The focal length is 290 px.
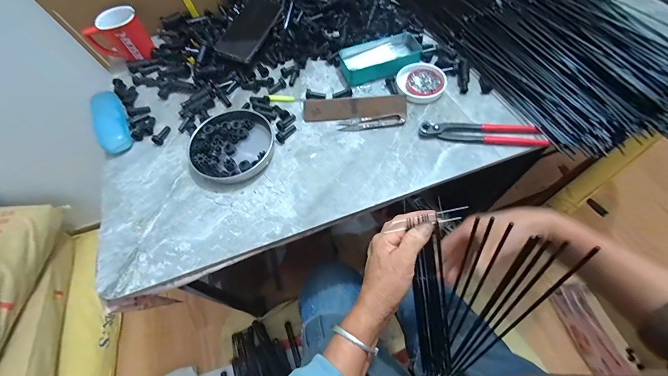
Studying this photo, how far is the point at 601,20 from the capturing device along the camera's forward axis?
482 millimetres

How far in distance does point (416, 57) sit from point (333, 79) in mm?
167

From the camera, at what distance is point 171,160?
0.50 metres

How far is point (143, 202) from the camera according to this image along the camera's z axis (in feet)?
1.52

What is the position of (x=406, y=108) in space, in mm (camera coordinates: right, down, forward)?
(127, -140, 504)

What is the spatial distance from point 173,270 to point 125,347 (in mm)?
973

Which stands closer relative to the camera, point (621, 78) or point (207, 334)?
point (621, 78)

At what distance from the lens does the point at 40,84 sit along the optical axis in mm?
828

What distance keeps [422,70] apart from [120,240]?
0.59 metres

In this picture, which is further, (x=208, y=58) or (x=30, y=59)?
(x=30, y=59)

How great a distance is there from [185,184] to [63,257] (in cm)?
103.3

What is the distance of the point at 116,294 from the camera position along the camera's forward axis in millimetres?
391

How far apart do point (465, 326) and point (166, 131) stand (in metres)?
0.58

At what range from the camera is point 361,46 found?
0.56 m

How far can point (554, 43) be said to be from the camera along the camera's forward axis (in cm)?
50.4

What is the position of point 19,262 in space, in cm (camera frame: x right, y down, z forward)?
(-93.2, 22.1, 85.1)

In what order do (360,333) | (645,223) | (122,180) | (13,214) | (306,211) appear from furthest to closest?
(645,223), (13,214), (122,180), (306,211), (360,333)

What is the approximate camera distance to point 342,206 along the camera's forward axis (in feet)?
1.43

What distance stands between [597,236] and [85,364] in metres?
1.38

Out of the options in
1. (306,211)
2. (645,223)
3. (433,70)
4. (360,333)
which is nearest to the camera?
(360,333)

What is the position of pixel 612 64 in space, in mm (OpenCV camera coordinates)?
(451, -199, 464)

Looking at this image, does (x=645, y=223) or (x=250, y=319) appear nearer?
(x=250, y=319)

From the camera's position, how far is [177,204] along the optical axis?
455mm
